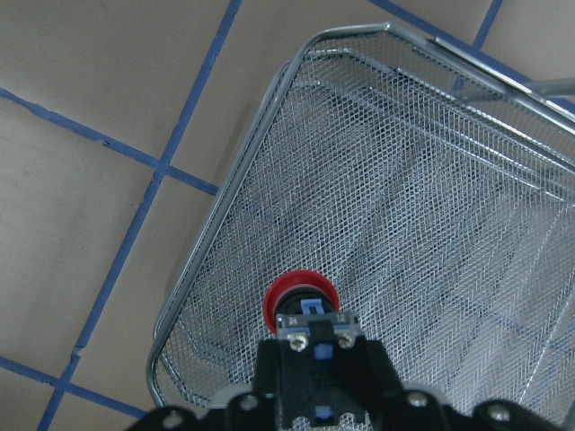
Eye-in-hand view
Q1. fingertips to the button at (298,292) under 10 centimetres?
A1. yes

